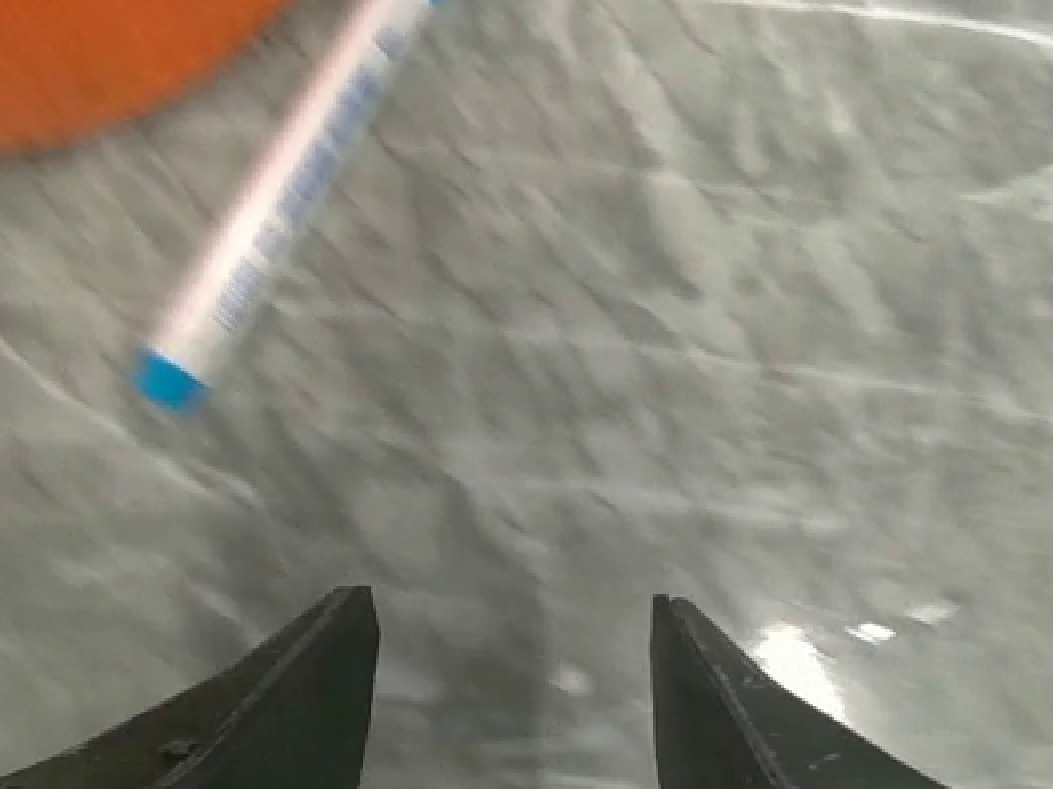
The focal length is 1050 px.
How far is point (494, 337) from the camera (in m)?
0.20
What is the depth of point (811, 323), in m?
0.21
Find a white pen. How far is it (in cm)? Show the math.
Position in the image: (222, 289)
Edge pixels: (292, 108), (349, 142)
Size in pixels = √((349 - 292)² + (142 - 108)²) = 66 px
Real size ≈ 1.2 cm
Distance = focal length × real size / size in pixels = 1050 × 1.2 / 66 = 19.1 cm
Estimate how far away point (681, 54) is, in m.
0.21
